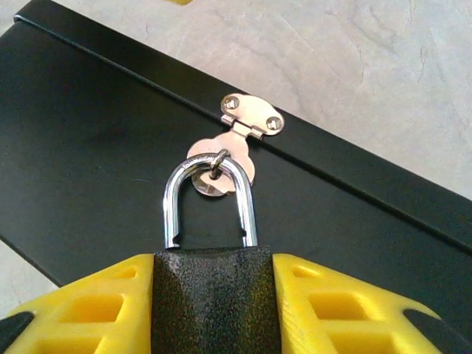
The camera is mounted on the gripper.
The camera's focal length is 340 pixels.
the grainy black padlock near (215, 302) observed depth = 7.7 cm
